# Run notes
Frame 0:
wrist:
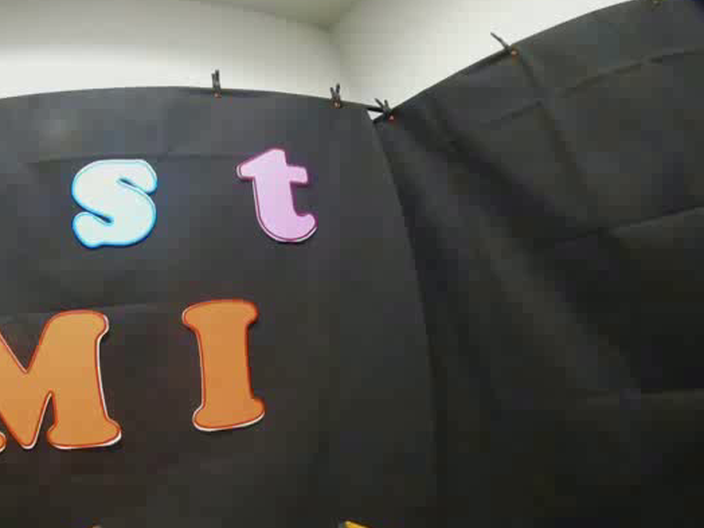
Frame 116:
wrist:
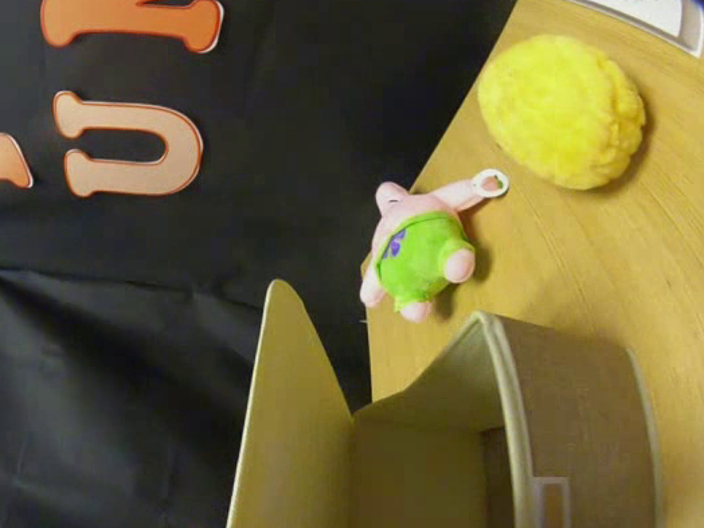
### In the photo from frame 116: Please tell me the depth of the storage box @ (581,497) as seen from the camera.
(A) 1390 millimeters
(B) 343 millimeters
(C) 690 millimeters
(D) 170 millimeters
D

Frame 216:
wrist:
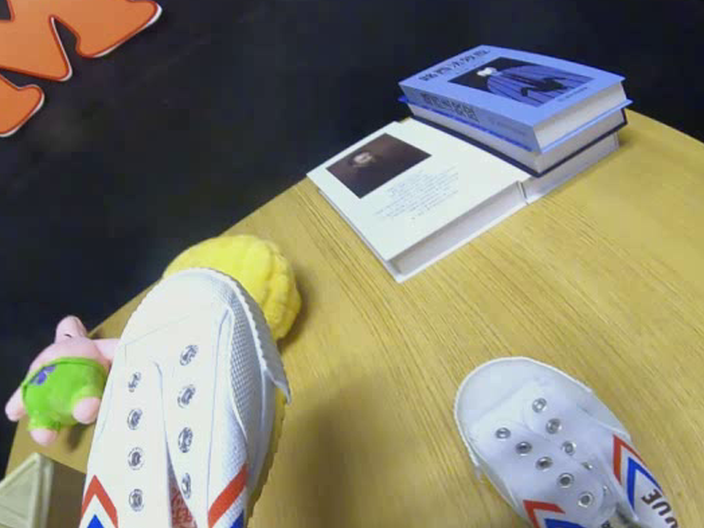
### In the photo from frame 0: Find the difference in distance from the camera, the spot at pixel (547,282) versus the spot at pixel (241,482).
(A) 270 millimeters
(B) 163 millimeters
B

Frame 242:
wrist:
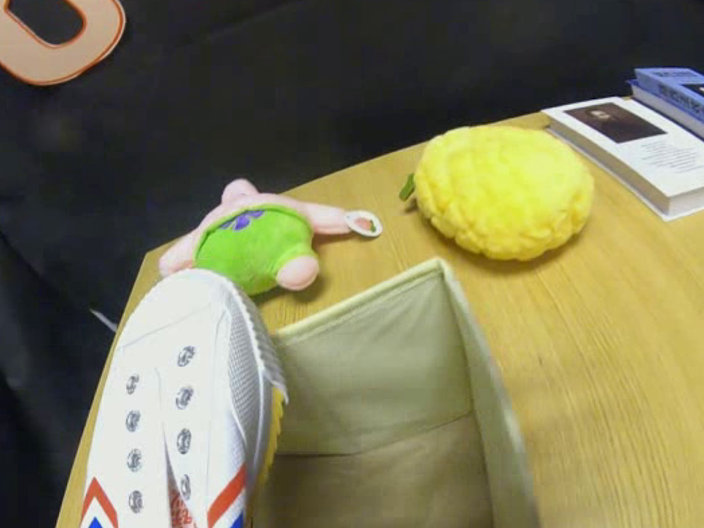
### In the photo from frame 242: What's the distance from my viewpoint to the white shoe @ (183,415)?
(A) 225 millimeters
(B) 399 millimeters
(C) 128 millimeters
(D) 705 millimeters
C

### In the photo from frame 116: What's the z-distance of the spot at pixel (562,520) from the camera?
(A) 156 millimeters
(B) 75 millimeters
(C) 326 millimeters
A

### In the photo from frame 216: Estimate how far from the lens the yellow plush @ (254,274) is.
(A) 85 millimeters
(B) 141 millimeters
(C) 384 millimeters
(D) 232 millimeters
C

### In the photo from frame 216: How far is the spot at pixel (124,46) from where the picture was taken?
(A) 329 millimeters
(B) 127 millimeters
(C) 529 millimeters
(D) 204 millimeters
C

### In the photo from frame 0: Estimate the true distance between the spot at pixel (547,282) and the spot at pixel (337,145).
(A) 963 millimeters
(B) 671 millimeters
B

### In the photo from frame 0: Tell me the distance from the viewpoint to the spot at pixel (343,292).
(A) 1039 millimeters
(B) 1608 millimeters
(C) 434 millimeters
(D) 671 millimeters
A

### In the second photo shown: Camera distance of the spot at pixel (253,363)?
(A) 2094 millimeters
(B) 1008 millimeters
B

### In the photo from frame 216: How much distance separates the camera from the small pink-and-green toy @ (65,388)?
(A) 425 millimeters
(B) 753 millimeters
A

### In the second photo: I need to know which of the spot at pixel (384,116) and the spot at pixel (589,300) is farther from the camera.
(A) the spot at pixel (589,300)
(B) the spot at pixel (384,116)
B

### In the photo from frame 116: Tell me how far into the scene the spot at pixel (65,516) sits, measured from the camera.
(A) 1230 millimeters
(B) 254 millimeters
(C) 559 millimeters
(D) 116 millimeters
C

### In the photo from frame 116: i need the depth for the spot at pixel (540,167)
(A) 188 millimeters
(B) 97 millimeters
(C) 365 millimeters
C

